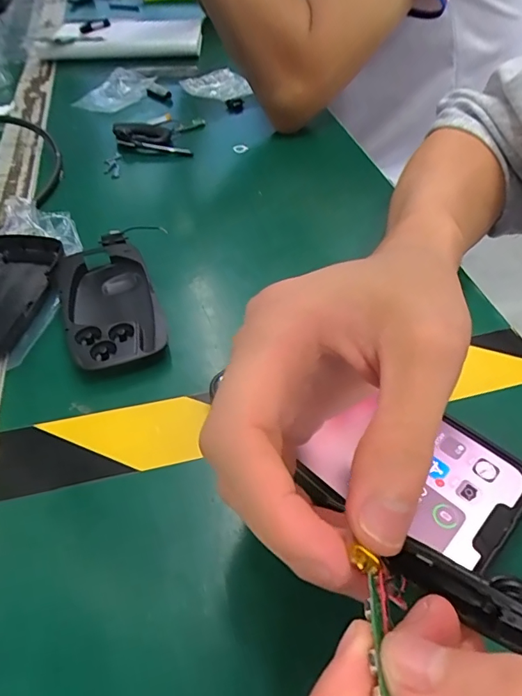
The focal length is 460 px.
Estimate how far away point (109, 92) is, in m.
0.51
